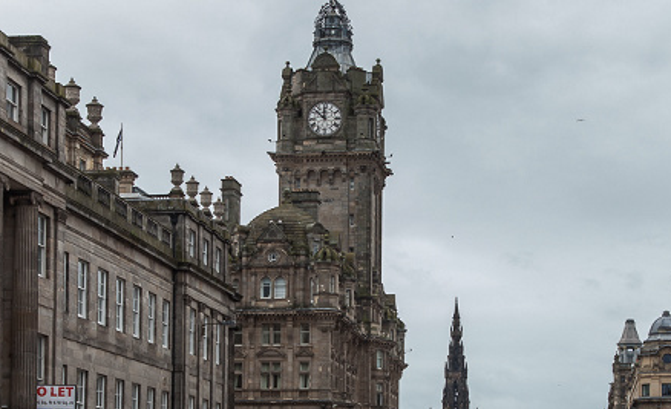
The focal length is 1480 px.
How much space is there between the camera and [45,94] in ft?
153

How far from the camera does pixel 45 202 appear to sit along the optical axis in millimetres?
46434

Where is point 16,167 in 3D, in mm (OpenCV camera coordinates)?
(-9333, -1068, 43599)

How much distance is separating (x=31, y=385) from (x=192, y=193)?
3473 cm

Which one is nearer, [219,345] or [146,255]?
[146,255]

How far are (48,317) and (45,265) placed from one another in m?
1.67

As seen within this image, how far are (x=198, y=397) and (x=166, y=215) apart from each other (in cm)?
844

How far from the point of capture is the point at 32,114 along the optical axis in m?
45.3

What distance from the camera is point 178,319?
2504 inches

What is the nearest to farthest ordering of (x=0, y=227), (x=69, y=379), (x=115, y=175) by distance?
1. (x=0, y=227)
2. (x=69, y=379)
3. (x=115, y=175)

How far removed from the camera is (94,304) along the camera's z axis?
53248mm

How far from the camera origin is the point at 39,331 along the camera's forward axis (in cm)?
4659

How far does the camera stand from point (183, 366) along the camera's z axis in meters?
63.7

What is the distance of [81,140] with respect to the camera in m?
79.5

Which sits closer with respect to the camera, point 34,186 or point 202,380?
point 34,186

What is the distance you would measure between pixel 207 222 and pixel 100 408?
15961 millimetres

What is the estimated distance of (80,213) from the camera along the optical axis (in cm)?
5092

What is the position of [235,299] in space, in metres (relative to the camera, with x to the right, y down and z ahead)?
(-4.92, 4.67, 72.64)

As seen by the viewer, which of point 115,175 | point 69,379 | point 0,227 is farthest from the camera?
point 115,175

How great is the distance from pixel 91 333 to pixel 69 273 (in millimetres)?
3025

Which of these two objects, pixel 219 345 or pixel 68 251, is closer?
pixel 68 251

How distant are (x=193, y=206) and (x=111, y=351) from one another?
14562 millimetres

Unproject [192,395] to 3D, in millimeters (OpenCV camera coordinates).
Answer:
(-6353, 8495, 65558)
